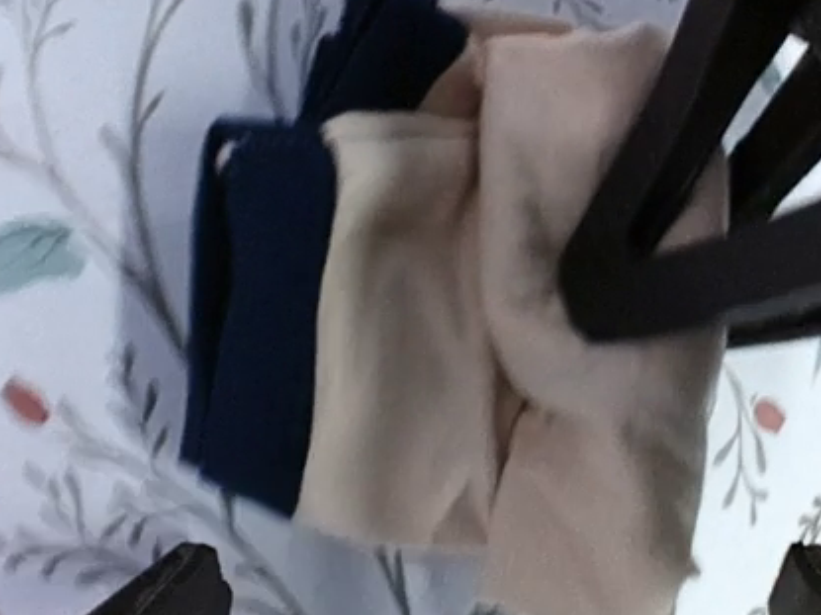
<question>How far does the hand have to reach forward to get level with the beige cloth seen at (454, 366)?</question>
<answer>2.4 cm more.</answer>
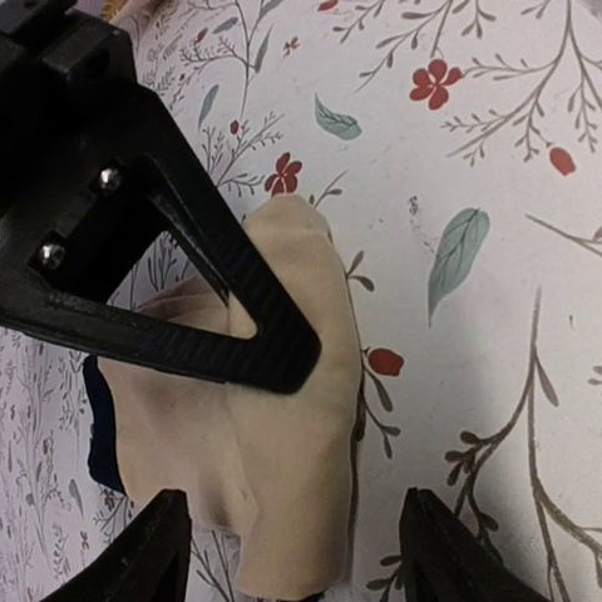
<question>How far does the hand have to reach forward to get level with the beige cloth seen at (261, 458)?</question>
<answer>0.9 cm more.</answer>
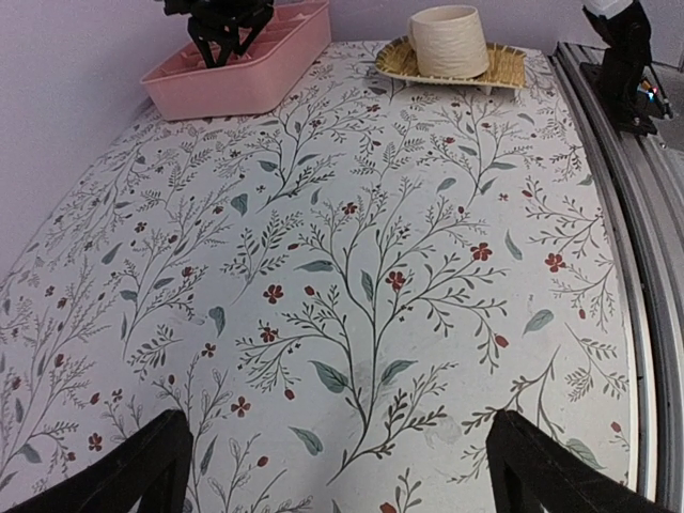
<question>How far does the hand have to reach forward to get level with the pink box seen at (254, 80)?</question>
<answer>41.6 cm more.</answer>
